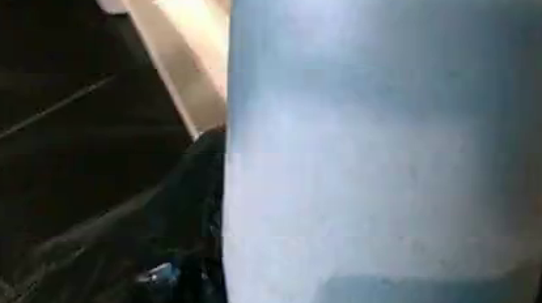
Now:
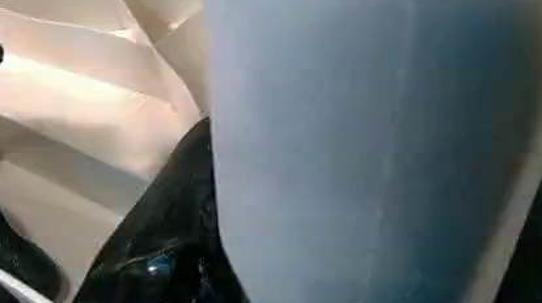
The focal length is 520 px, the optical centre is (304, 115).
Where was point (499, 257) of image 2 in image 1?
on the gripper
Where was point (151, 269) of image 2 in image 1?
on the gripper
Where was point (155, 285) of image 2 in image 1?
on the gripper
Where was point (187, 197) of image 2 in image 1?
on the gripper
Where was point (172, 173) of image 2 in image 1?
on the gripper
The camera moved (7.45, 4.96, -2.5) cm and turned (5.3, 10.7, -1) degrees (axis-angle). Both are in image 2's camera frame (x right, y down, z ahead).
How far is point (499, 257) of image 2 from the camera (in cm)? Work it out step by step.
In image 1: it moves with the camera, so can't triangulate
Depth by eye ~ 6.6 cm
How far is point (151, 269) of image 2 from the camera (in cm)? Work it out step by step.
In image 1: it moves with the camera, so can't triangulate
Depth by eye ~ 6.7 cm
